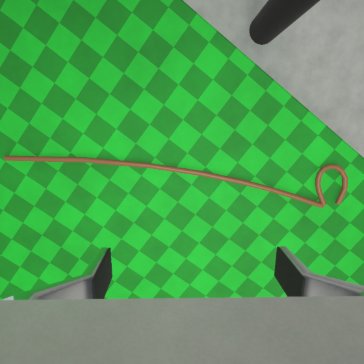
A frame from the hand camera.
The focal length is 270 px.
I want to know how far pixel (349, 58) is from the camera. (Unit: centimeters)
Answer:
91.6 cm
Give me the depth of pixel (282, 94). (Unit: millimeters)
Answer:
317 mm
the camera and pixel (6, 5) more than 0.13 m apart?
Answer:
yep
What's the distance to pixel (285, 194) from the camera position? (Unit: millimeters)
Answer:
338 mm
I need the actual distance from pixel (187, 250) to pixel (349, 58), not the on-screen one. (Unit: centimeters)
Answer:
94.4 cm
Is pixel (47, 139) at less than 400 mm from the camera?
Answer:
yep
